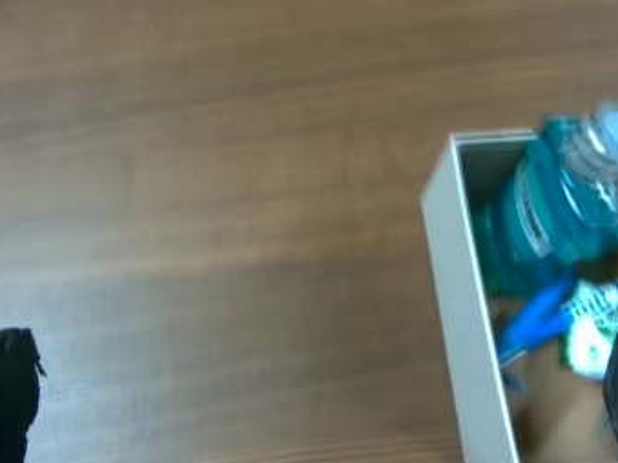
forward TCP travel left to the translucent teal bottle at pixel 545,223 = 21.0 centimeters
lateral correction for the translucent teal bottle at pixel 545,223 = Right
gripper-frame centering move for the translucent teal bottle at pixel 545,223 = 12.4 centimeters to the right, then 11.1 centimeters down
